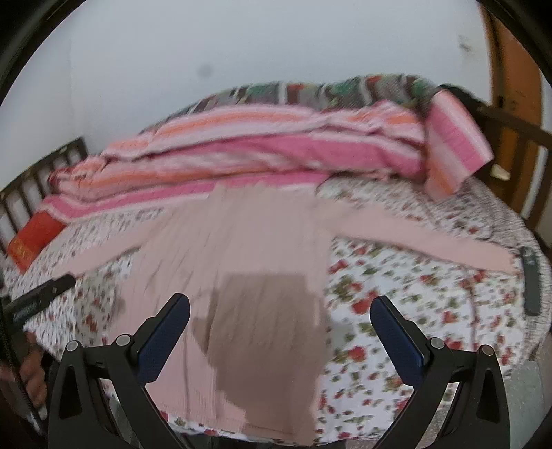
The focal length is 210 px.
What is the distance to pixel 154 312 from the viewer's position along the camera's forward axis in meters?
0.25

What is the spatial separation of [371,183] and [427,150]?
0.20 m

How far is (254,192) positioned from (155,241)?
10.25 inches

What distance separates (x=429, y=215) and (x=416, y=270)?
0.703 ft

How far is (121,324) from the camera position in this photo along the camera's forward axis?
24.1cm

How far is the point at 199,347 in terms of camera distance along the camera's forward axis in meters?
0.22

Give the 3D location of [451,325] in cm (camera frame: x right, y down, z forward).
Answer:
(22.7, 11.9, 19.4)

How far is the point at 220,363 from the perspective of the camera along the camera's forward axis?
206 mm

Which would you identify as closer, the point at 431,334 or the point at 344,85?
the point at 431,334

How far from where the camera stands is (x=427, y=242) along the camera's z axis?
1.032ft

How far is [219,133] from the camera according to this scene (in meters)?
0.52

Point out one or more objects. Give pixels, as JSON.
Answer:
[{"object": "white wall", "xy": [242, 52]}, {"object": "orange door", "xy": [518, 69]}, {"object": "wooden-railed bed", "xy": [520, 158]}]

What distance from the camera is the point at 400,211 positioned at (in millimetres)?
417

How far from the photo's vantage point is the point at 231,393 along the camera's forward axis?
0.18 metres

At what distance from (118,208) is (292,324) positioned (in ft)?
2.24

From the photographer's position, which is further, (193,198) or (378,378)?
(193,198)

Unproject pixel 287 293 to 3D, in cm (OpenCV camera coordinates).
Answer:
(0.9, 7.5, 26.9)

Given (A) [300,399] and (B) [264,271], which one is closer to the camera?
(A) [300,399]
